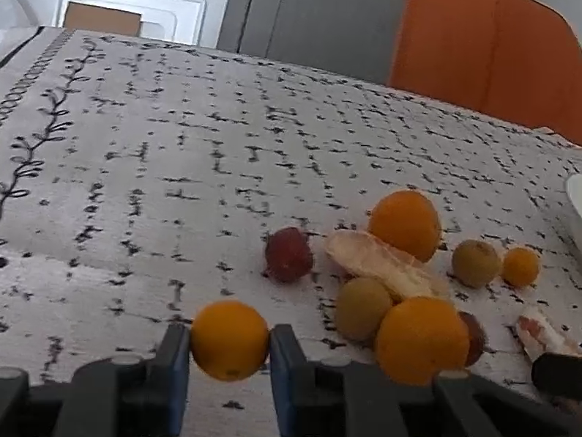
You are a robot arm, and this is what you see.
What would you say the width of the dull red round fruit seen at [288, 252] is? In mm, please. Roughly is fine.
22
Measure the straight-line distance from the small orange fruit seen at [422, 339] to the dull red round fruit seen at [288, 252]. In mm, please. Roughly is fine.
76
